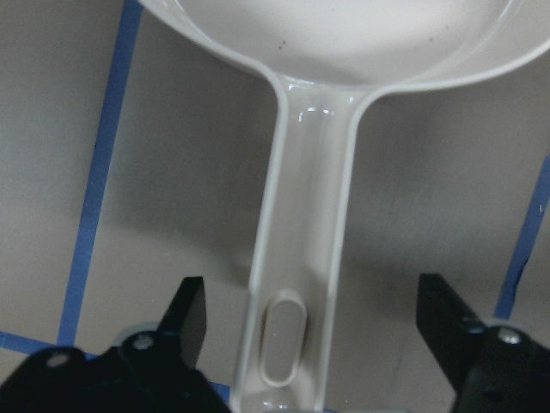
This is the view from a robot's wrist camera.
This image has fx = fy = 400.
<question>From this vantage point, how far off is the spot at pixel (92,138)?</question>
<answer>8.7 in.</answer>
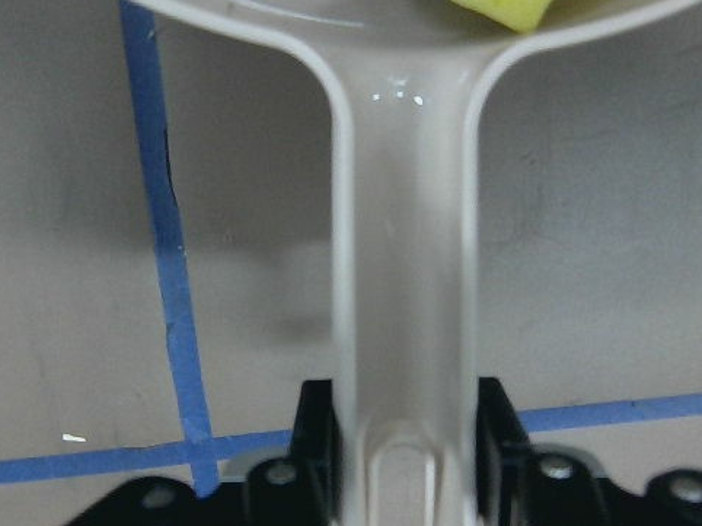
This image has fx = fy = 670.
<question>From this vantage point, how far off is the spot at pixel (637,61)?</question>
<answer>9.1 in.</answer>
